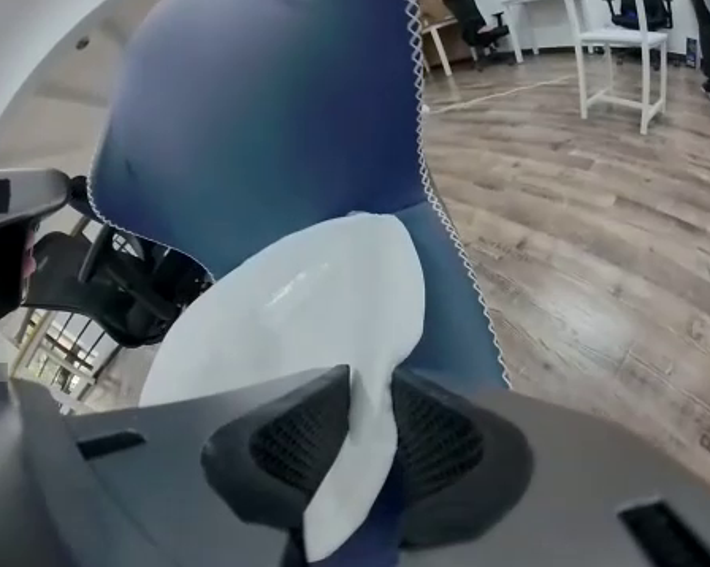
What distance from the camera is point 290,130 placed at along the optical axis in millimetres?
183

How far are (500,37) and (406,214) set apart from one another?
10.531 ft

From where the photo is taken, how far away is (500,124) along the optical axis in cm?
99.7

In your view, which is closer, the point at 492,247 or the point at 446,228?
the point at 446,228

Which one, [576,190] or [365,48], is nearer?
[365,48]

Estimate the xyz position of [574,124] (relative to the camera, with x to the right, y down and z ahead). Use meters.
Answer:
(1.051, -0.730, 0.708)

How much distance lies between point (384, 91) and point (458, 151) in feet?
3.71

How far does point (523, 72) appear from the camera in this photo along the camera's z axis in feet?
4.37

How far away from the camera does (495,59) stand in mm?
1916

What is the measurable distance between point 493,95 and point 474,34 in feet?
4.64

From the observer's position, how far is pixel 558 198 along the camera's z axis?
590 millimetres

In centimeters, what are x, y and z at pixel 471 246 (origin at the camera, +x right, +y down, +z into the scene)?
(36.2, -10.9, 68.3)

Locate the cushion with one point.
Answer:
(267, 124)

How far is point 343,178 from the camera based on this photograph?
0.709 feet

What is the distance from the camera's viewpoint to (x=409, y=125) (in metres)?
0.17

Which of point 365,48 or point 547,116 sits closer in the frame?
point 365,48

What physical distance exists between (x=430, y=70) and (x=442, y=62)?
1147 millimetres

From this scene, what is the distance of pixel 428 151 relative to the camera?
116.6 cm
